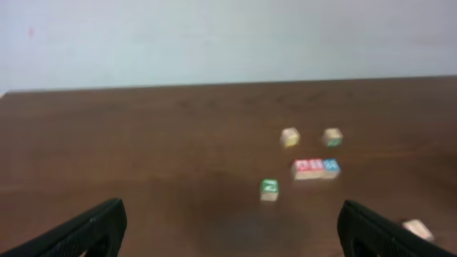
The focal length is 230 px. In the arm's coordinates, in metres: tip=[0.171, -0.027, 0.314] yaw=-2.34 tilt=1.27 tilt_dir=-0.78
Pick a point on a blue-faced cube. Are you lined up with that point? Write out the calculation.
Blue-faced cube: at (332, 170)
Where the gripper would land if lowered vertically: below the image
Offset right in the image ≈ 0.228 m
Offset up in the image ≈ 0.246 m
Image right, in the arm's axes = (cos(yaw), sin(yaw)) = (cos(-2.34), sin(-2.34)) = (-0.696, -0.718)
Image up, in the arm's axes = (-sin(yaw), cos(yaw)) = (0.718, -0.696)
Move = offset right × image right + offset up × image up = 0.228 × (-0.696, -0.718) + 0.246 × (0.718, -0.696) = (0.018, -0.335) m
New position = tip + move = (0.171, -0.027) + (0.018, -0.335) = (0.189, -0.362) m
Length of the move = √(0.018² + (-0.335)²) = 0.335 m
Lined up (within 0.02 m)? 0.335 ≥ 0.02, so no
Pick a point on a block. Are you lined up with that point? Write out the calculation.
Block: at (270, 185)
Where the gripper would land if lowered vertically: below the image
Offset right in the image ≈ 0.092 m
Offset up in the image ≈ 0.204 m
Image right, in the arm's axes = (cos(yaw), sin(yaw)) = (cos(-2.34), sin(-2.34)) = (-0.696, -0.718)
Image up, in the arm's axes = (-sin(yaw), cos(yaw)) = (0.718, -0.696)
Move = offset right × image right + offset up × image up = 0.092 × (-0.696, -0.718) + 0.204 × (0.718, -0.696) = (0.082, -0.208) m
New position = tip + move = (0.171, -0.027) + (0.082, -0.208) = (0.253, -0.235) m
Length of the move = √(0.082² + (-0.208)²) = 0.224 m
Lined up (within 0.02 m)? 0.224 ≥ 0.02, so no
